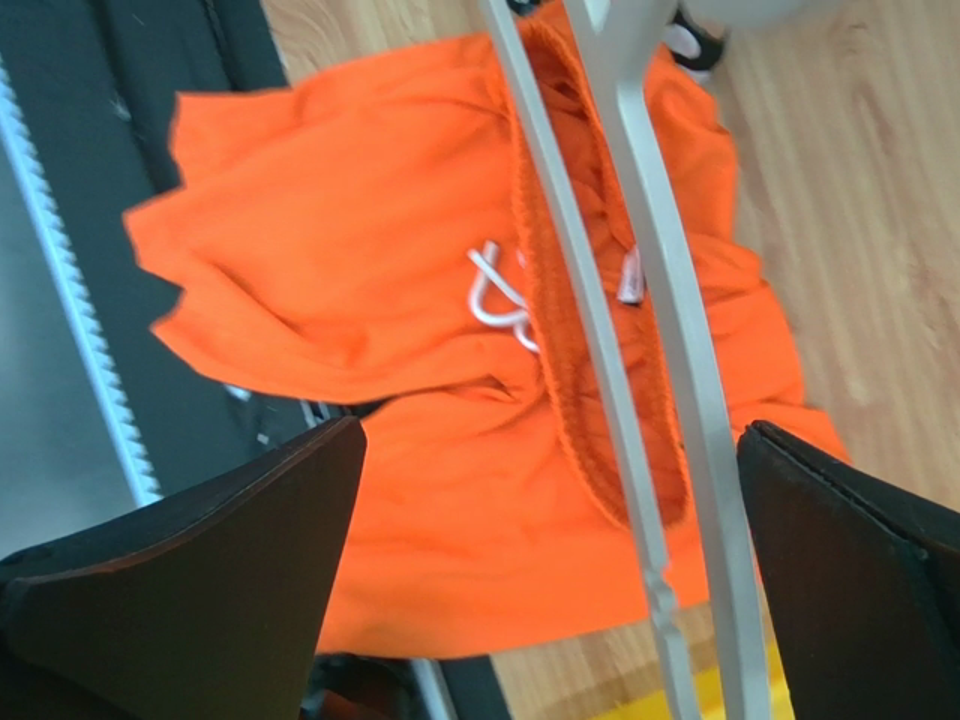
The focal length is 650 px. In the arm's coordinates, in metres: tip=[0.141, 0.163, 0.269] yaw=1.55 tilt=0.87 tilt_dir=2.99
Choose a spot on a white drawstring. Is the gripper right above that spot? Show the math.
White drawstring: at (512, 321)
Spot straight below the gripper: (488, 377)
Gap right in the image ≈ 0.013 m
Gap up in the image ≈ 0.033 m
Image right, in the arm's axes = (cos(yaw), sin(yaw)) = (cos(1.55), sin(1.55)) = (0.021, 1.000)
Image up, in the arm's axes = (-sin(yaw), cos(yaw)) = (-1.000, 0.021)
Move = gap right × image right + gap up × image up = 0.013 × (0.021, 1.000) + 0.033 × (-1.000, 0.021) = (-0.033, 0.014) m
Goal = tip + move = (0.141, 0.163) + (-0.033, 0.014) = (0.108, 0.177) m
Length of the move = √((-0.033)² + 0.014²) = 0.036 m
Lined up (within 0.02 m)? 0.036 ≥ 0.02, so no
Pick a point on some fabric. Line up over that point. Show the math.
Fabric: at (357, 173)
Spot straight below the gripper: (488, 377)
Gap right in the image ≈ -0.077 m
Gap up in the image ≈ 0.121 m
Image right, in the arm's axes = (cos(yaw), sin(yaw)) = (cos(1.55), sin(1.55)) = (0.021, 1.000)
Image up, in the arm's axes = (-sin(yaw), cos(yaw)) = (-1.000, 0.021)
Move = gap right × image right + gap up × image up = -0.077 × (0.021, 1.000) + 0.121 × (-1.000, 0.021) = (-0.123, -0.074) m
Goal = tip + move = (0.141, 0.163) + (-0.123, -0.074) = (0.018, 0.089) m
Length of the move = √((-0.123)² + (-0.074)²) = 0.144 m
Lined up before the move (within 0.02 m)? 0.144 ≥ 0.02, so no
